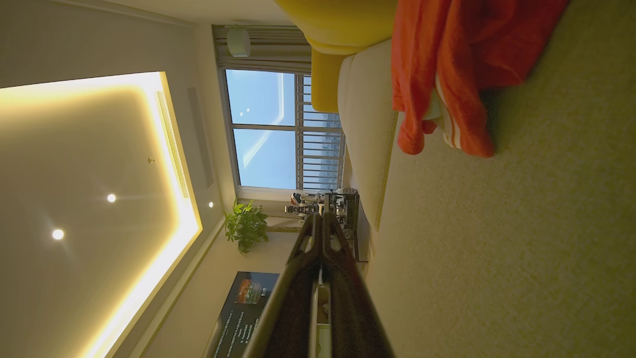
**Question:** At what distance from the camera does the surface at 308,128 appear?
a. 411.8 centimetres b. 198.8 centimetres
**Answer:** a

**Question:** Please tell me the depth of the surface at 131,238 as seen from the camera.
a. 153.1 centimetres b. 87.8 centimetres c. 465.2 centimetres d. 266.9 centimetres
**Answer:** d

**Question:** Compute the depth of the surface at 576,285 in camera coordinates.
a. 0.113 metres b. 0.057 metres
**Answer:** a

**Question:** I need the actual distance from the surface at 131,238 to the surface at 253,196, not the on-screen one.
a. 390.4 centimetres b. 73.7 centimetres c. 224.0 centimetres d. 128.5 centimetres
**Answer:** c

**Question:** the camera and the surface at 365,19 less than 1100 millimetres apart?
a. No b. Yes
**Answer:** b

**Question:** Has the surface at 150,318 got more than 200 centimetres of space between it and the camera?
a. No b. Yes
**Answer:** b

